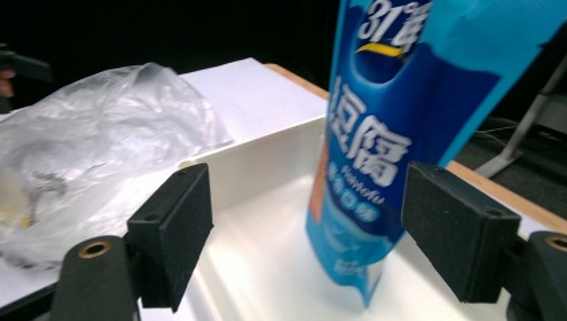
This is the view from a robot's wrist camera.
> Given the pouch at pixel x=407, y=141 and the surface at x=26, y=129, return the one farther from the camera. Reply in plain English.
Ranking the pouch at pixel x=407, y=141 and the surface at x=26, y=129 by depth, the farther comes out as the surface at x=26, y=129.
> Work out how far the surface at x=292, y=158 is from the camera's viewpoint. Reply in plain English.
In this image, the depth of the surface at x=292, y=158 is roughly 33.8 cm.
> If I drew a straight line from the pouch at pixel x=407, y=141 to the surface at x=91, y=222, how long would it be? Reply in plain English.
Straight-line distance, the pouch at pixel x=407, y=141 to the surface at x=91, y=222: 26.3 cm.
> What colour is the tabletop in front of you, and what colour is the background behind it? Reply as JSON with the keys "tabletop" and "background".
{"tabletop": "white", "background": "black"}
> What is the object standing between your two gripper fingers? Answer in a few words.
A blue printed food package
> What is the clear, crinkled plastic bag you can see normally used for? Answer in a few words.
Holding or carrying items
